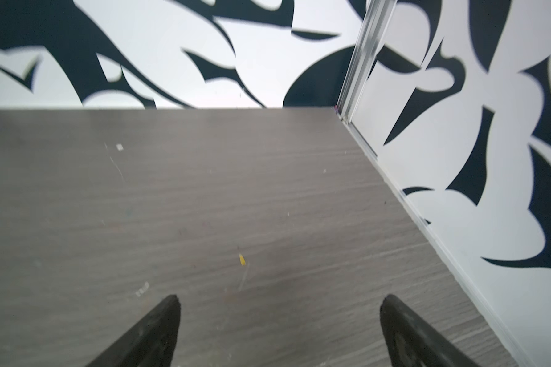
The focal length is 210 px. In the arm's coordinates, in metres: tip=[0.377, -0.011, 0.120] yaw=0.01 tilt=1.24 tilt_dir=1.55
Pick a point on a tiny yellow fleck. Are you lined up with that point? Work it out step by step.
Tiny yellow fleck: pixel (242, 259)
Going straight down, the gripper lands at: (268, 349)
Error right in the image ≈ -0.031 m
Error up in the image ≈ 0.073 m
Image right, in the arm's axes = (cos(yaw), sin(yaw)) = (cos(0.01), sin(0.01)) = (1.000, 0.010)
Image up, in the arm's axes = (-sin(yaw), cos(yaw)) = (-0.010, 1.000)
Move = error right × image right + error up × image up = -0.031 × (1.000, 0.010) + 0.073 × (-0.010, 1.000) = (-0.032, 0.073) m
Target = tip + move = (0.377, -0.011) + (-0.032, 0.073) = (0.345, 0.062) m
Distance to move = √((-0.032)² + 0.073²) = 0.080 m
Lined up (within 0.02 m)? 0.080 ≥ 0.02, so no
